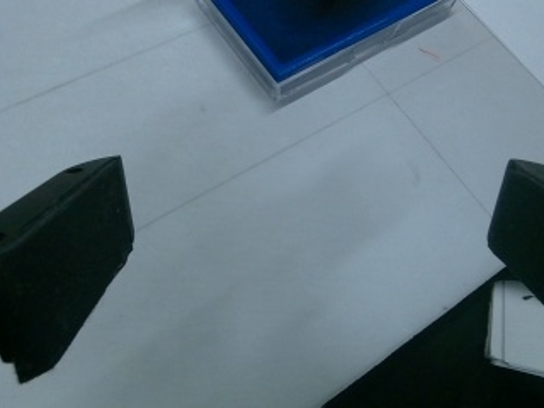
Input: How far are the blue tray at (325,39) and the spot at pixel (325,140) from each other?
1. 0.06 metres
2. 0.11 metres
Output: 1
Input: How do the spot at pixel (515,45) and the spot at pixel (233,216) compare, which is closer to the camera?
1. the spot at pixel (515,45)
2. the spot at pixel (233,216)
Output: 2
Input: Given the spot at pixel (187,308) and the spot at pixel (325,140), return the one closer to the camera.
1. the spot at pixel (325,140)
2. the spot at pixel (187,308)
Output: 2
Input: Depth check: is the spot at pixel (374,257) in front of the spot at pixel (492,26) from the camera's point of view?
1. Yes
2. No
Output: 1
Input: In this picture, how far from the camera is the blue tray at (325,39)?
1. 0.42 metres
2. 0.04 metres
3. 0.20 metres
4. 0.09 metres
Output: 3
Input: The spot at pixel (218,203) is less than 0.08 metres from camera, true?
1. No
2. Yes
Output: 1
